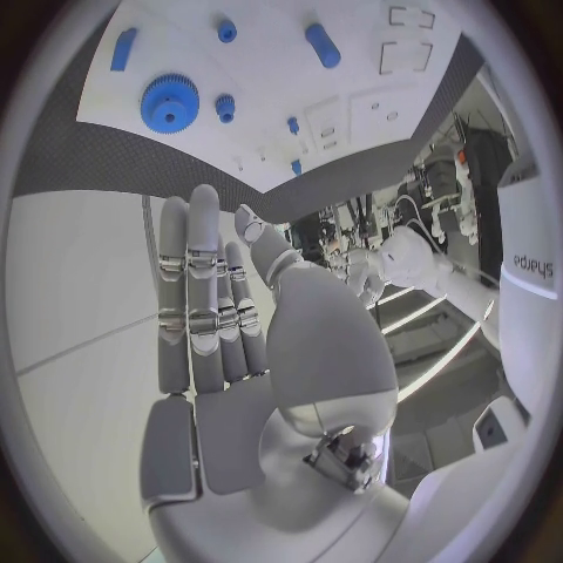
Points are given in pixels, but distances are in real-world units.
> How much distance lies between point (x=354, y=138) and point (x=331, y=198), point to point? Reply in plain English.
Measured in 3D, the distance from point (x=354, y=138) to point (x=331, y=198) is 354 millimetres.
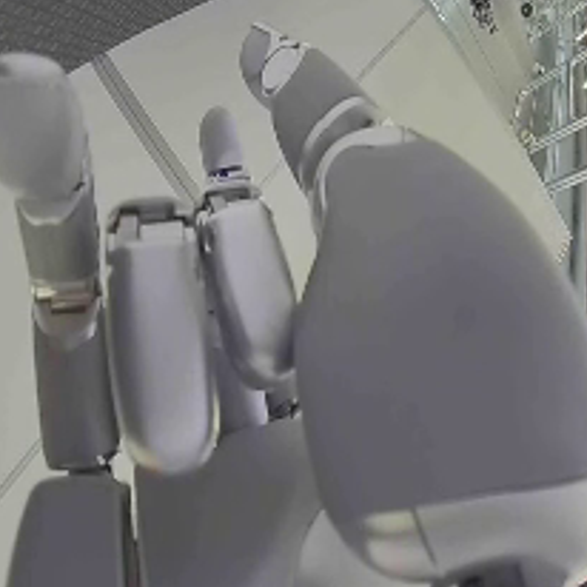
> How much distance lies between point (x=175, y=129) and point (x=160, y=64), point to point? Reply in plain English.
Measured in 3D, the distance from point (x=175, y=129) to point (x=160, y=64) is 165 millimetres.
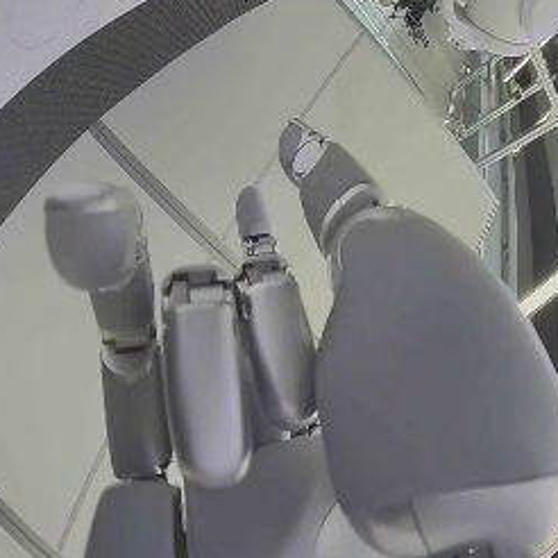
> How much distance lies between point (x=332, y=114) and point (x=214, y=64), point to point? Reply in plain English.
Measured in 3D, the distance from point (x=332, y=114) to point (x=214, y=64) is 524 millimetres.
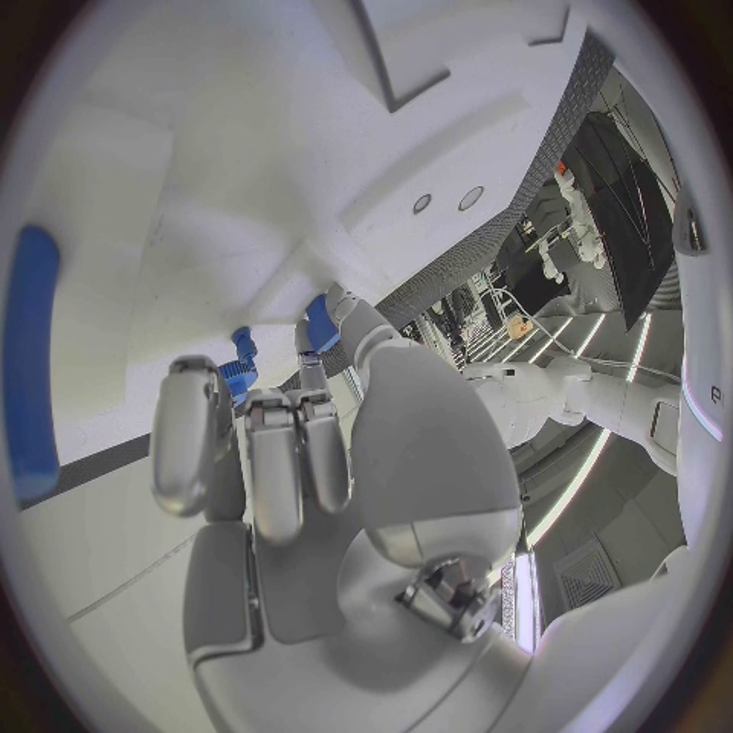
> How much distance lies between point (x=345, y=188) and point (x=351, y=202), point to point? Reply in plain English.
Measured in 3D, the distance from point (x=345, y=188) to point (x=351, y=202) is 9 millimetres.
